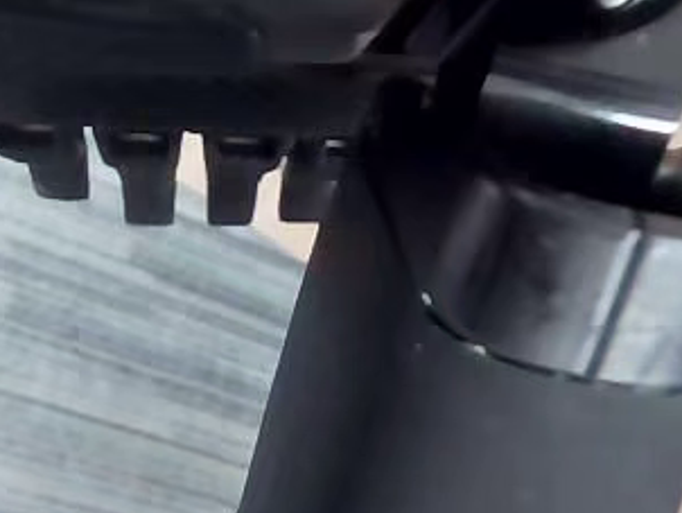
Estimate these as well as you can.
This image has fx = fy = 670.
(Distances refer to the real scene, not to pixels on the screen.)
Input: The spot at (66,444) and the spot at (73,279): distance?
Output: about 0.13 metres
Input: The spot at (82,84) and the spot at (50,270): distance?
Output: about 0.49 metres
Input: The spot at (28,87) and the spot at (315,138): distance?
Output: about 0.05 metres
Input: Find the depth of the spot at (315,138).
Output: about 0.11 metres
Input: Give me the depth of the spot at (66,444).
Output: about 0.47 metres
Input: From the camera, how far is the spot at (28,87)?
Output: about 0.08 metres
Input: Give me the range from the camera to the spot at (50,270).
Output: about 0.52 metres
